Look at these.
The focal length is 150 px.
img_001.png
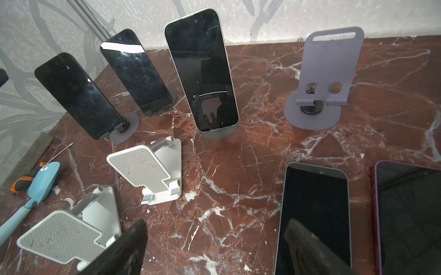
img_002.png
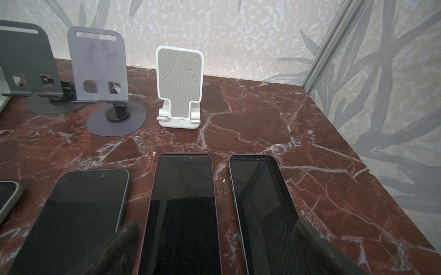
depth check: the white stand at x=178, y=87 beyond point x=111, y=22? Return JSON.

{"answer": false}

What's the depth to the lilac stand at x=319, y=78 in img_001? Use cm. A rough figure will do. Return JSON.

{"answer_cm": 20}

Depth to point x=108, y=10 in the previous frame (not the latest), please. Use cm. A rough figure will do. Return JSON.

{"answer_cm": 54}

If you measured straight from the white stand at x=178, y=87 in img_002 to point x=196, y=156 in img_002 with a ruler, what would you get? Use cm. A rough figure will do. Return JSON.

{"answer_cm": 10}

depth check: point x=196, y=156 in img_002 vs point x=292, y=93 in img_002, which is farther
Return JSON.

{"answer": "point x=292, y=93 in img_002"}

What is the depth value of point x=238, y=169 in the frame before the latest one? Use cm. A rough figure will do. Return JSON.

{"answer_cm": 25}

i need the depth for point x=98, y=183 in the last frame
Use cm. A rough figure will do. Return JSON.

{"answer_cm": 17}

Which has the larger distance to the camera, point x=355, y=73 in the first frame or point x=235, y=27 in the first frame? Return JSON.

{"answer": "point x=235, y=27 in the first frame"}

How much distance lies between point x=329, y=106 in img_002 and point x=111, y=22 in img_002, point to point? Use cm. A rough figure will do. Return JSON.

{"answer_cm": 55}

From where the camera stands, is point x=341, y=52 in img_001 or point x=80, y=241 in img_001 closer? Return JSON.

{"answer": "point x=341, y=52 in img_001"}

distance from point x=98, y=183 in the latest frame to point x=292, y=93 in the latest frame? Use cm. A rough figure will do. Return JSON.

{"answer_cm": 42}

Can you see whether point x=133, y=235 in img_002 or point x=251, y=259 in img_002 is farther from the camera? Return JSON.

{"answer": "point x=251, y=259 in img_002"}

